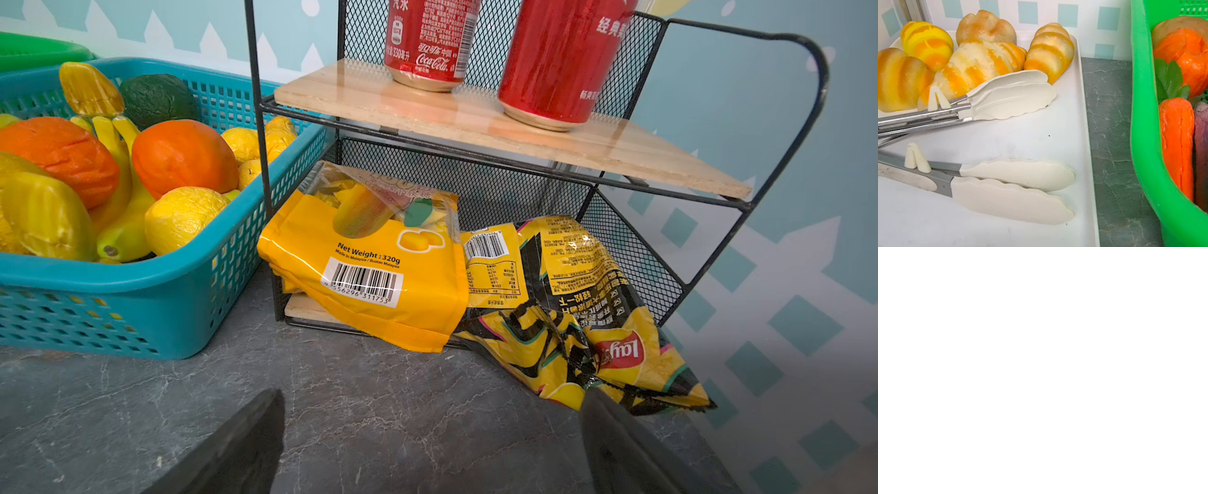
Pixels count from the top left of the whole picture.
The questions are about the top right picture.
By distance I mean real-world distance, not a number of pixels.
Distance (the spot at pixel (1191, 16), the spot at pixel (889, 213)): 38.0 cm.
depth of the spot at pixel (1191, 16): 34.4 cm.
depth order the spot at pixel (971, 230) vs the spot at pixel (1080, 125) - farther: The spot at pixel (1080, 125).
